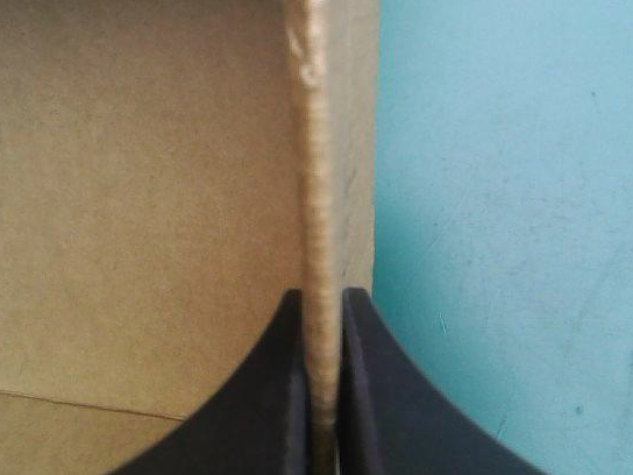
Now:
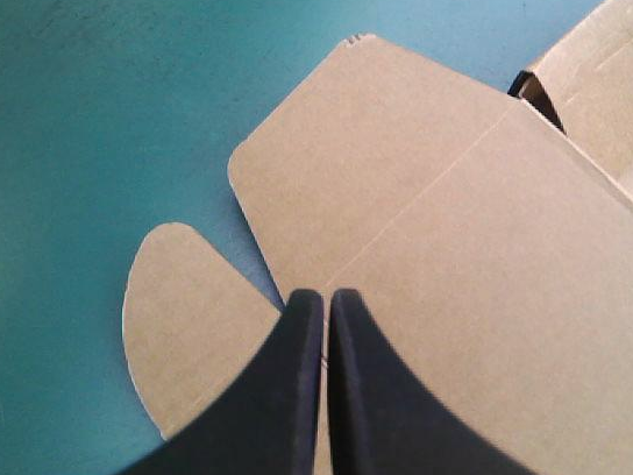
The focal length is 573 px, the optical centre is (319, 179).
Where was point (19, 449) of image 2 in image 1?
out of view
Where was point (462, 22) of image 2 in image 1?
[519, 148]
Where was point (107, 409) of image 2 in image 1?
out of view
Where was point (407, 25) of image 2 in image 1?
[449, 171]
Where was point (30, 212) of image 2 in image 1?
out of view
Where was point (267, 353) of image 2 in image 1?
on the gripper
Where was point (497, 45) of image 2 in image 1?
[575, 167]
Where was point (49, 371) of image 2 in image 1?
out of view
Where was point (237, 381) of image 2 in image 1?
on the gripper
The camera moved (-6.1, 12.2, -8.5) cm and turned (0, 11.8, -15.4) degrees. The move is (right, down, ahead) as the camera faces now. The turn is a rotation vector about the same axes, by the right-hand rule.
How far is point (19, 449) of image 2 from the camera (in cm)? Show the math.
Match in image 1: out of view, so can't triangulate
Depth by eye ≈ 33.1 cm
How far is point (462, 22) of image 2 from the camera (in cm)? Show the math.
Match in image 1: (519, 148)
Lens distortion: small
With the camera's turn undone = (519, 148) rotated by (0, -11.8, 15.4) degrees = (396, 186)
Parallax in y = 186 − 22 = 164 px
Pixels from centre = 186 − 179 = 7 px
Depth = (focal length × move down − pixels from centre × move ahead) ÷ parallax = (573 × 12.2 − 7 × (-8.5)) ÷ 164 = (6990.6 − (-59.5)) ÷ 164 = 7050.1 ÷ 164 = 43.0 cm
